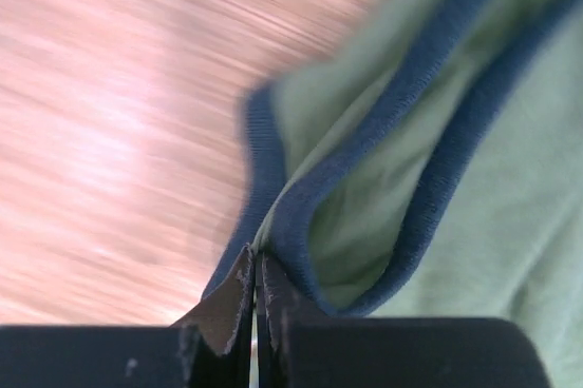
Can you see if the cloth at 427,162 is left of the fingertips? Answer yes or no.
No
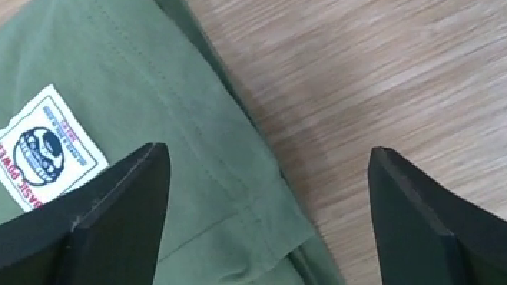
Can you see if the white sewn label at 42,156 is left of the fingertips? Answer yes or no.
Yes
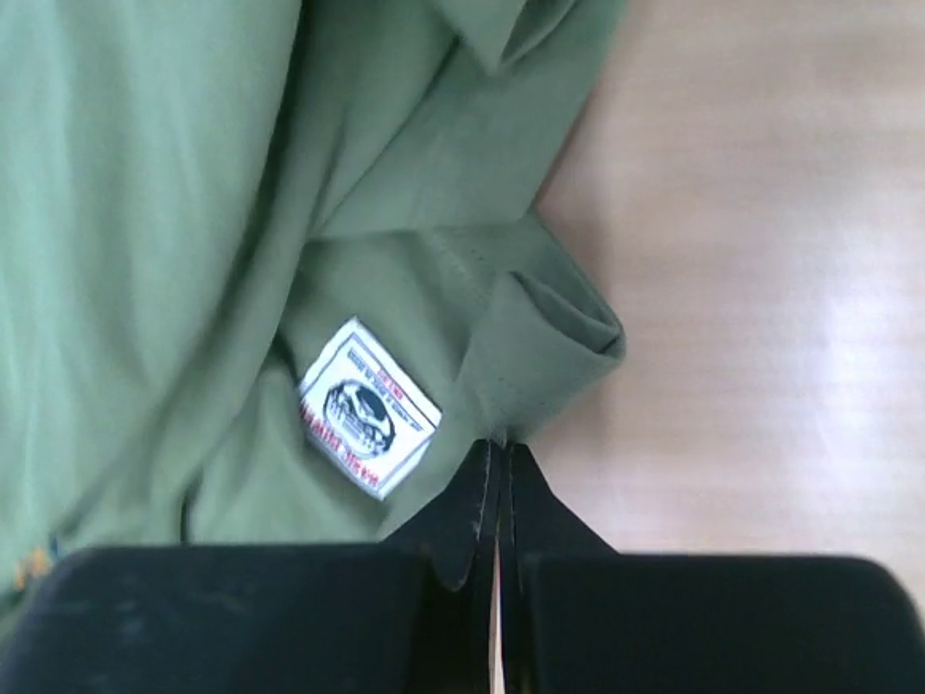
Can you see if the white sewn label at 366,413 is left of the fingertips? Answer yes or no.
Yes
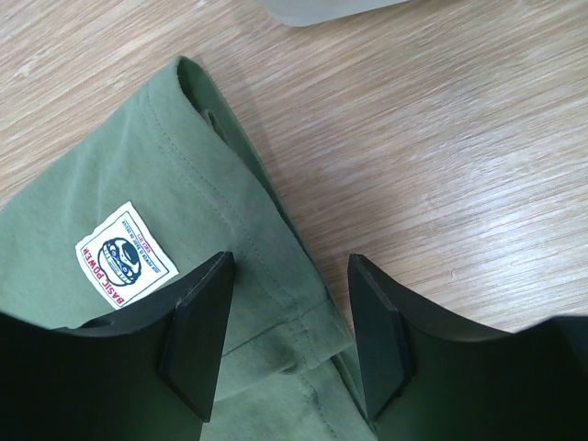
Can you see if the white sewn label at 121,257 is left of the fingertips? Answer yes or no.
Yes
